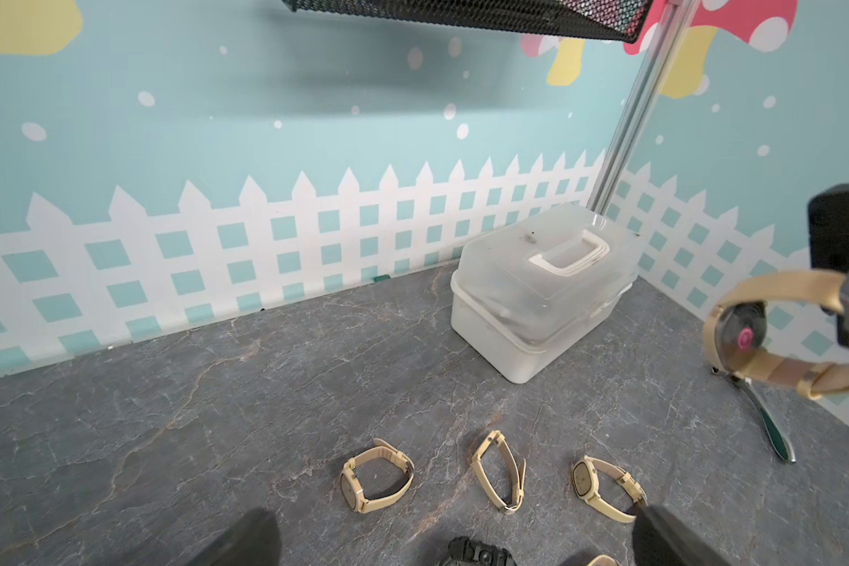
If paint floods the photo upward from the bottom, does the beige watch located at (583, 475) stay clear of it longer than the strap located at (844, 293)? no
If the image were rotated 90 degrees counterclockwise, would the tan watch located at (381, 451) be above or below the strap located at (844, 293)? below
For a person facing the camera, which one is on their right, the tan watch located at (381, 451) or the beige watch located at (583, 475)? the tan watch
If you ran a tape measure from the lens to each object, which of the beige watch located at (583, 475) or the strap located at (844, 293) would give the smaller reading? the strap
